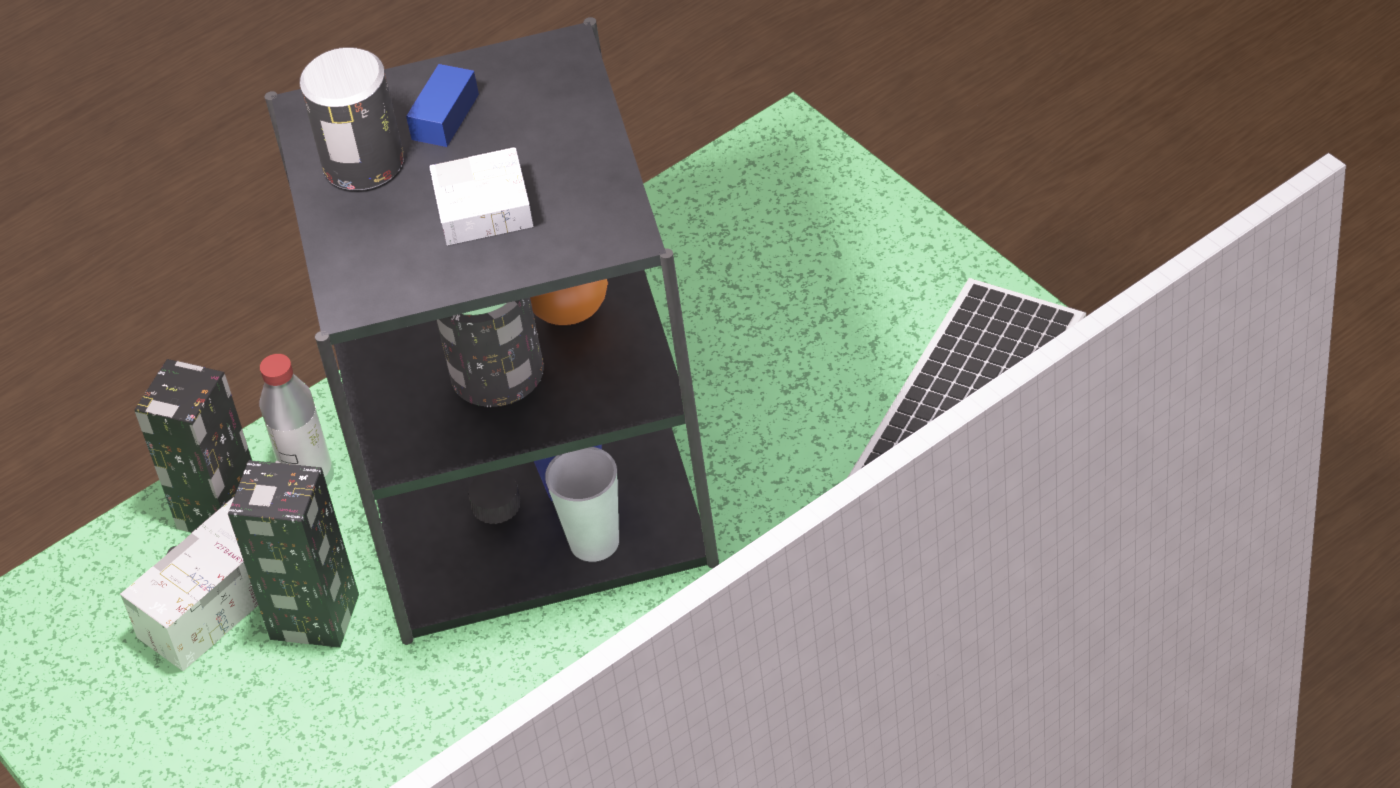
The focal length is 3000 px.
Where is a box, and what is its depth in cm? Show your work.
Position in the image: (294, 553)
Edges: (246, 568), (342, 539)
Apparent size = sqrt((342 - 246)^2 + (568 - 539)^2) = 100 px
Real size: about 9.4 cm
Depth = focal length * real size / apparent size = 3000 * 9.4 / 100 = 282.0 cm
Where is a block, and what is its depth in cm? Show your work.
Position in the image: (442, 105)
Edges: (420, 141), (464, 69)
Apparent size = sqrt((464 - 420)^2 + (141 - 69)^2) = 84 px
Real size: about 7.9 cm
Depth = focal length * real size / apparent size = 3000 * 7.9 / 84 = 282.1 cm
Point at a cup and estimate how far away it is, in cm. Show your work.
Position in the image: (586, 501)
Edges: (575, 451), (602, 559)
Apparent size = sqrt((602 - 575)^2 + (559 - 451)^2) = 111 px
Real size: about 11.0 cm
Depth = focal length * real size / apparent size = 3000 * 11.0 / 111 = 297.3 cm
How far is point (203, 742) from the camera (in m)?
2.82
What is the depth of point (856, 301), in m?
3.11
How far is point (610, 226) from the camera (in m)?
2.61
